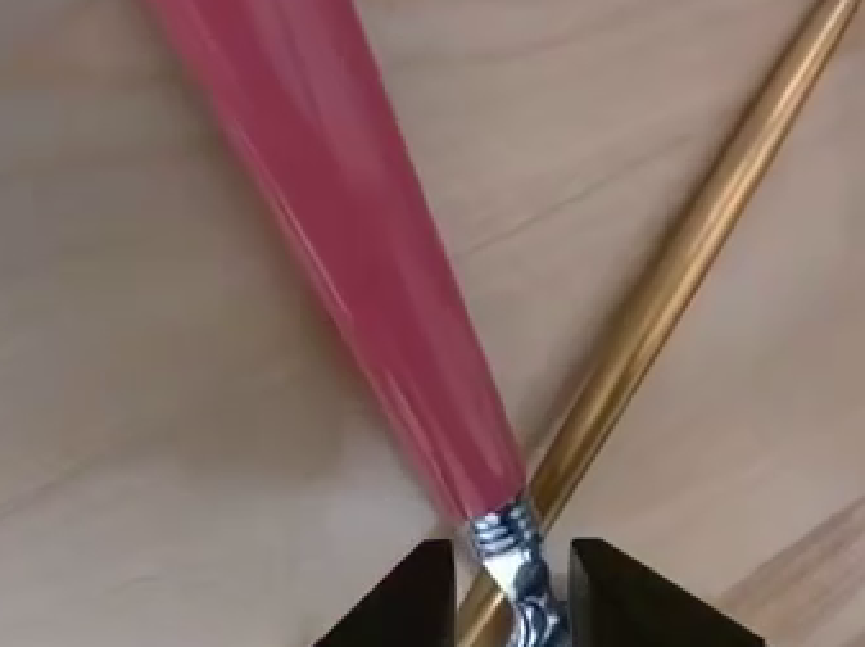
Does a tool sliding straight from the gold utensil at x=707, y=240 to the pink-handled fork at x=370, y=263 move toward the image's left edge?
Yes
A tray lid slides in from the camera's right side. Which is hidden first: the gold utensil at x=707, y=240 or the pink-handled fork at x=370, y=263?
The gold utensil
